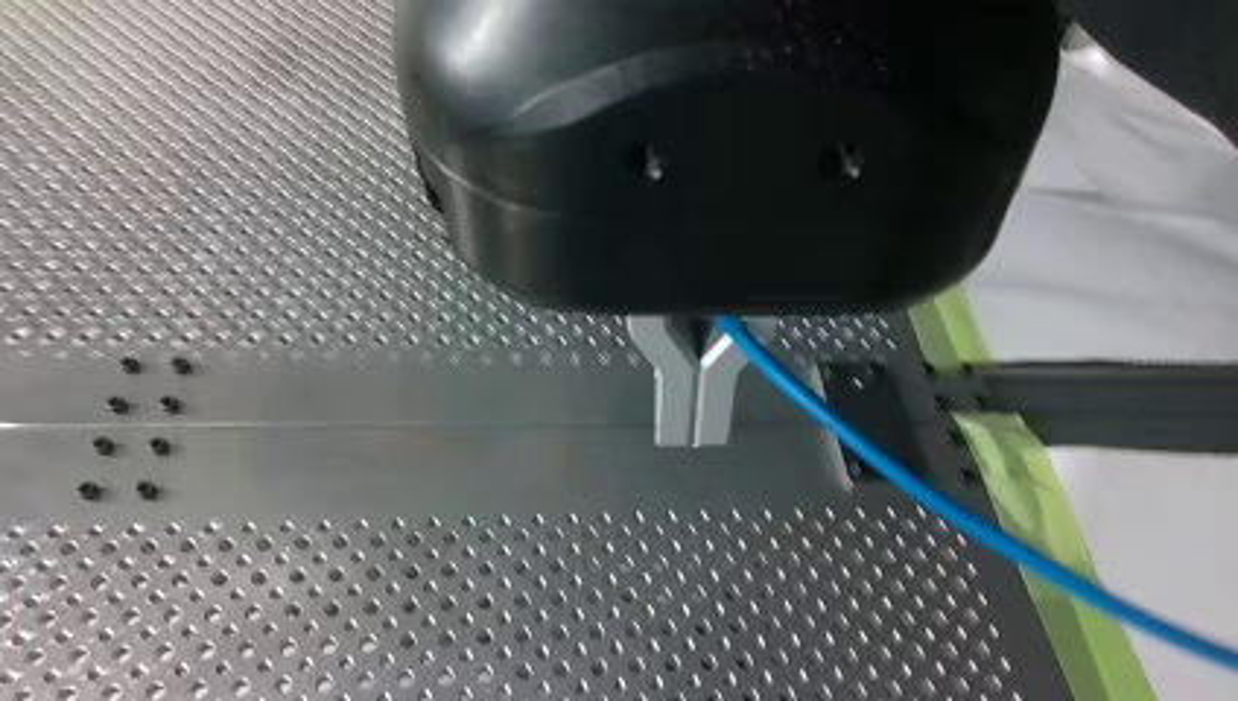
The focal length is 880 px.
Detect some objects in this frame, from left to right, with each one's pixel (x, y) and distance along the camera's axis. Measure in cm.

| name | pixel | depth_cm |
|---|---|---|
| black plastic part | [871, 398] | 60.7 |
| green tape | [1099, 661] | 51.3 |
| black plastic part | [1099, 404] | 63.9 |

